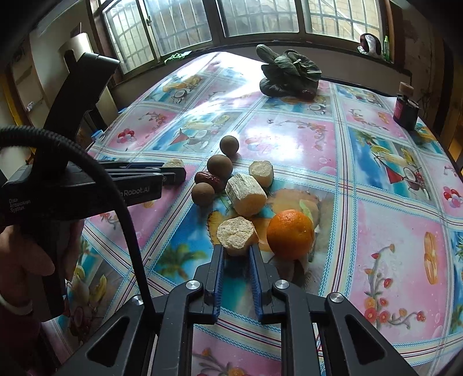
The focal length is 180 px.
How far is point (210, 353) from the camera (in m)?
0.089
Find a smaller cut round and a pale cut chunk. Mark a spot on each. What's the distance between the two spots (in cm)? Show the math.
Smaller cut round: pixel (237, 234), depth ≈ 12.4 cm
Pale cut chunk: pixel (248, 197), depth ≈ 13.5 cm
Difference in the image plane ≈ 2.8 cm
Depth difference = 13.5 - 12.4 = 1.1 cm
Straight-line distance = √(difference in the image plane² + depth difference²) = √(2.8² + 1.1²) = 3.0 cm
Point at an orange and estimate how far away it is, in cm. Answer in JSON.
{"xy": [290, 230], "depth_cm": 10.8}
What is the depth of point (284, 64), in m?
0.274
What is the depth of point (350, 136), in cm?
19.7
